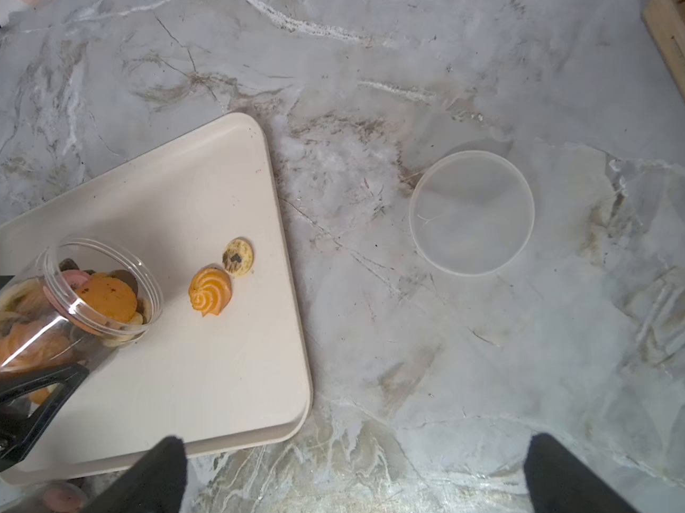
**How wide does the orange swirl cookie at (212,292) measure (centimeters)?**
3.8

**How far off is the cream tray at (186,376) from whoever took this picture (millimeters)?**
322

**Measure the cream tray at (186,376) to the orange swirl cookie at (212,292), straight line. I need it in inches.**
3.1

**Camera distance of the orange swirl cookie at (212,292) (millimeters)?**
310

